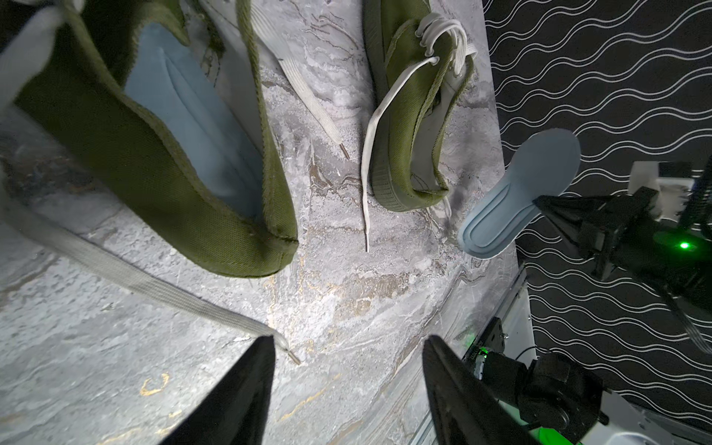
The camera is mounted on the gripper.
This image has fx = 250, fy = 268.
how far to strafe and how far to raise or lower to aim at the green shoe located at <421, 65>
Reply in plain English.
Move 6.4 cm to the right and 9.6 cm up.
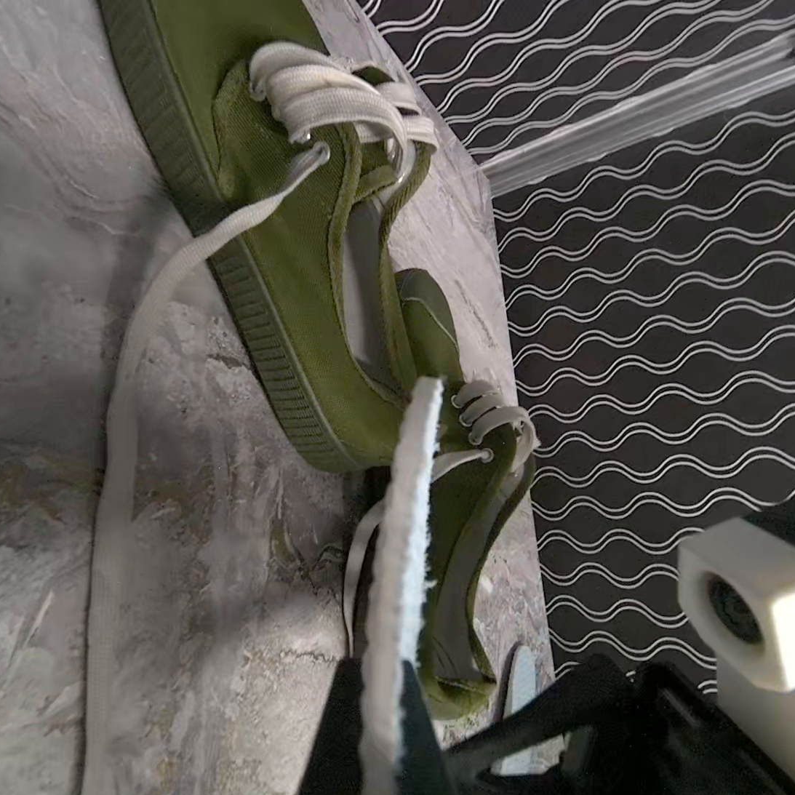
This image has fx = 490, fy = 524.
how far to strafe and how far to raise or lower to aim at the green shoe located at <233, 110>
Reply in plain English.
Move 5.6 cm to the left and 10.0 cm up.
